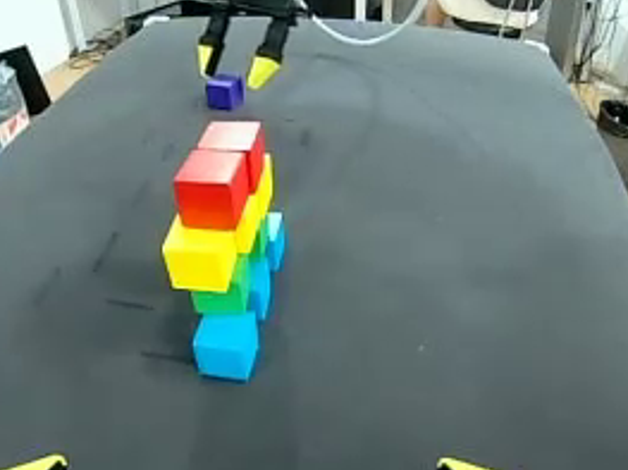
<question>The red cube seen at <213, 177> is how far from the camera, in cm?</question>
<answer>24.2 cm</answer>
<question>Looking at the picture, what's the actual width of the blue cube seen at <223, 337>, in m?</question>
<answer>0.035 m</answer>
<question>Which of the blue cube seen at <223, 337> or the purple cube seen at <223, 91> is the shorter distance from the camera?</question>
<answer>the blue cube</answer>
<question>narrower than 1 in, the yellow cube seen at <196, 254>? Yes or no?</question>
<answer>no</answer>
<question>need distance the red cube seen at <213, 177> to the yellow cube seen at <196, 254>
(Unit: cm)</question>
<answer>3.9 cm</answer>
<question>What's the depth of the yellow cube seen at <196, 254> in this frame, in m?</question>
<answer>0.251 m</answer>
